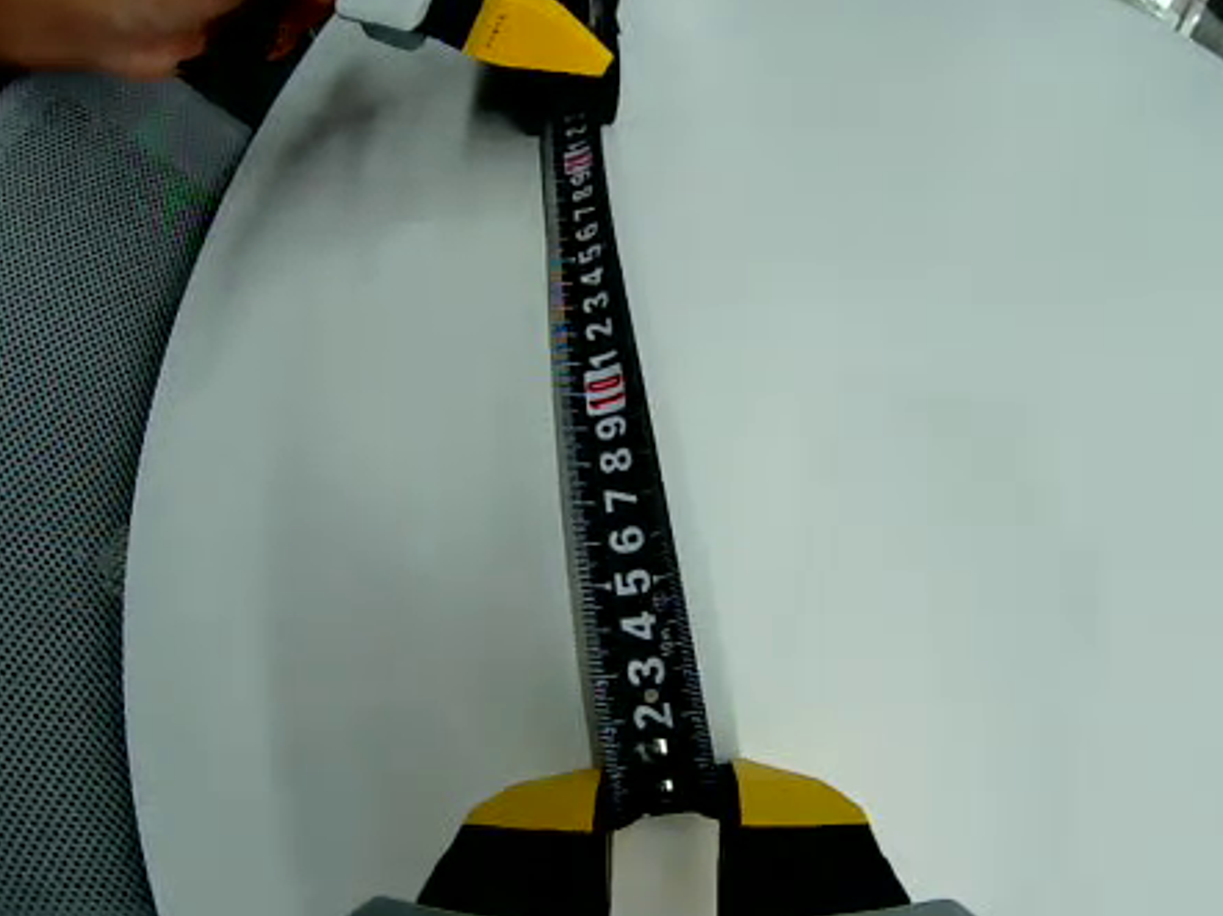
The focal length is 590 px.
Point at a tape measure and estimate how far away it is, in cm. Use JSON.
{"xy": [635, 629], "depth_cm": 11.7}
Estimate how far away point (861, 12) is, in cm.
23.1
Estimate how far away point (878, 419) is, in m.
0.153
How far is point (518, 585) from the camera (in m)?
0.143
